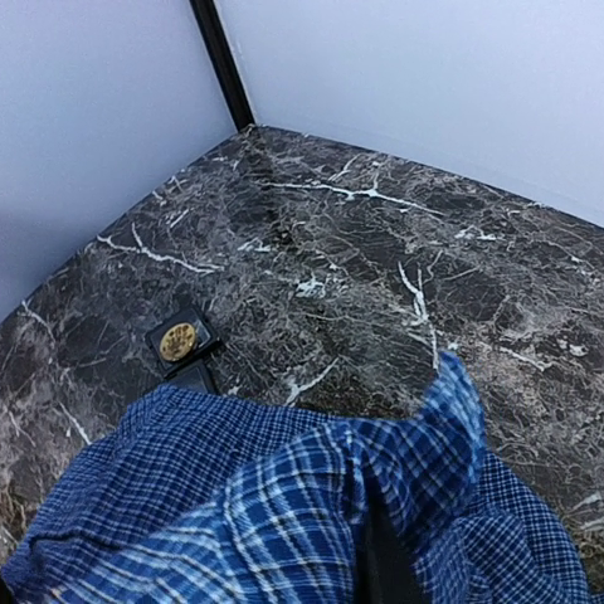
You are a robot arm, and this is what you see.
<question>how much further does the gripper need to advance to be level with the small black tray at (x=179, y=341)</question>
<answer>The small black tray at (x=179, y=341) is 284 millimeters ahead.</answer>
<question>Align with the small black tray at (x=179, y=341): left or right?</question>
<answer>Left, judging by the image.</answer>
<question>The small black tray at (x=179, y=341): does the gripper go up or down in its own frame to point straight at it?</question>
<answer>In the gripper's own frame, the vertical direction toward the small black tray at (x=179, y=341) is down.</answer>
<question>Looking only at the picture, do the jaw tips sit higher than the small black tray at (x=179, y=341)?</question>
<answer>No.</answer>
